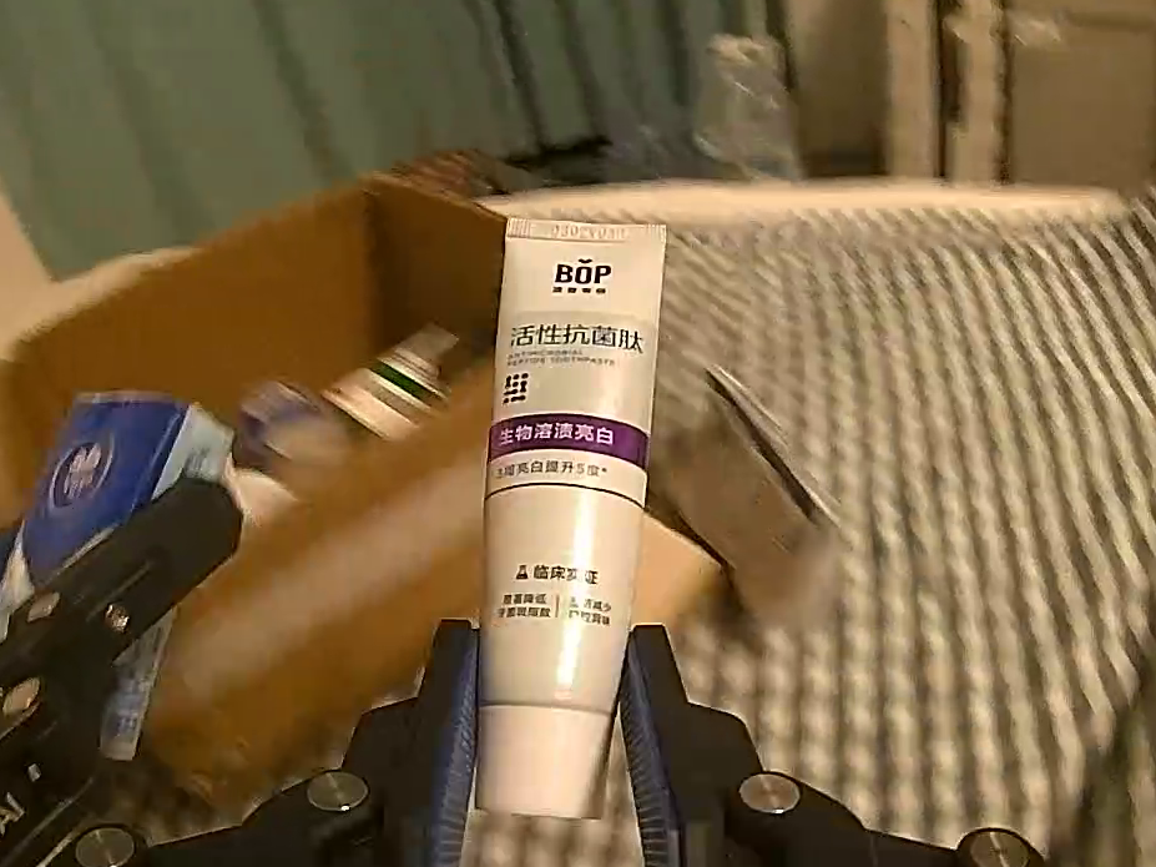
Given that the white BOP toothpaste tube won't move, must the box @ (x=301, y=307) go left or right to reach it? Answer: Right.
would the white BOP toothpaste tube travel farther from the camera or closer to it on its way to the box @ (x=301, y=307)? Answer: Farther.
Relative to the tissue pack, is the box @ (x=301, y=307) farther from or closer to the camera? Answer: Farther.
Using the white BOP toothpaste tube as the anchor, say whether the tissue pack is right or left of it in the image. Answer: Left.
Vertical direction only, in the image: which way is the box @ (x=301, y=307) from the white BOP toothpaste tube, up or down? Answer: Up.
